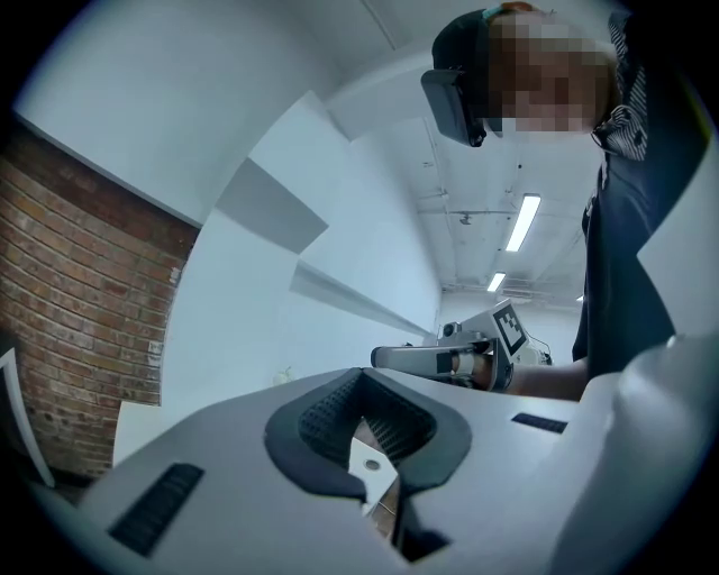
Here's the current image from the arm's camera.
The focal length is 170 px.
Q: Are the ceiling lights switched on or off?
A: Switched on
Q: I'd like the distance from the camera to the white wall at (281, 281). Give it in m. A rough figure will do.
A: Roughly 0.7 m.
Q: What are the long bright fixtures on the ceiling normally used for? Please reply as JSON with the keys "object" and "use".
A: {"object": "ceiling light", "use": "lighting up the room"}
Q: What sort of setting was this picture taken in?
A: Indoors, in a room with white and brick walls
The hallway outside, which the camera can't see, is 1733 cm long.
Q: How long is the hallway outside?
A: 1733 cm
